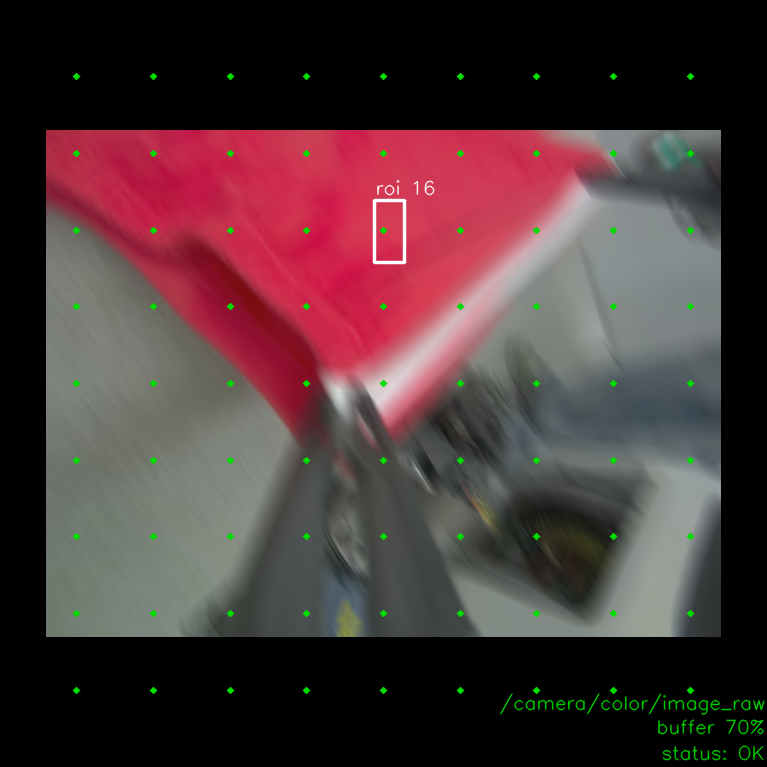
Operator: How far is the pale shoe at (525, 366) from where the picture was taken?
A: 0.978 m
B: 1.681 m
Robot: A: 0.978 m
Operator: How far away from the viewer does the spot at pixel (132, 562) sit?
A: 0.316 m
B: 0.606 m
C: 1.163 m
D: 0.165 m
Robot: D: 0.165 m
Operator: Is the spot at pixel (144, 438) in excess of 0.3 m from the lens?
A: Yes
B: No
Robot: B: No
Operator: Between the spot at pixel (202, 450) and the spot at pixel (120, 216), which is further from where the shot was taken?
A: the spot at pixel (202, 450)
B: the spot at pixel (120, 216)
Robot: A: the spot at pixel (202, 450)
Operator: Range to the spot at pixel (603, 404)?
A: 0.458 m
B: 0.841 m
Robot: B: 0.841 m
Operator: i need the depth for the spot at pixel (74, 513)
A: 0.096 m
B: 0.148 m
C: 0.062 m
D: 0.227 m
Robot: B: 0.148 m
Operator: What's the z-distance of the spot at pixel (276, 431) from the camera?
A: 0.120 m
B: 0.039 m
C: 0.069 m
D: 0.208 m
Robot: D: 0.208 m
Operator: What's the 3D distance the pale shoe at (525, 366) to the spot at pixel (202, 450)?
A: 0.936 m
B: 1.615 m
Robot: A: 0.936 m
